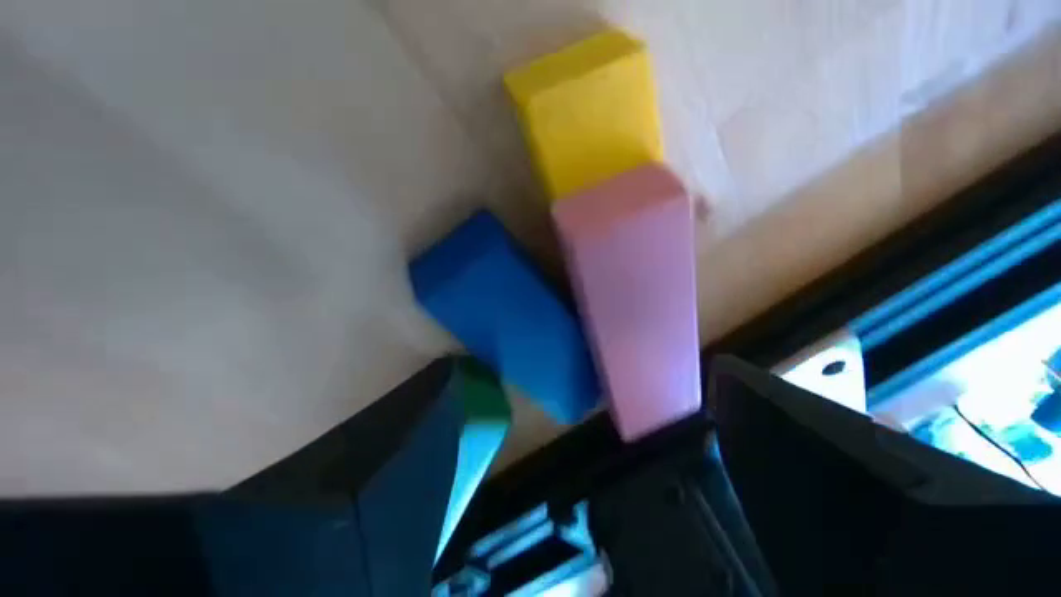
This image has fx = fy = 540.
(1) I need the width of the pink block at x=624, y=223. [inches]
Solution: approximately 1.0 inches
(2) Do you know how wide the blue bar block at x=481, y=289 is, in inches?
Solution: approximately 0.9 inches
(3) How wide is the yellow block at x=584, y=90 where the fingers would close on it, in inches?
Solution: approximately 1.0 inches
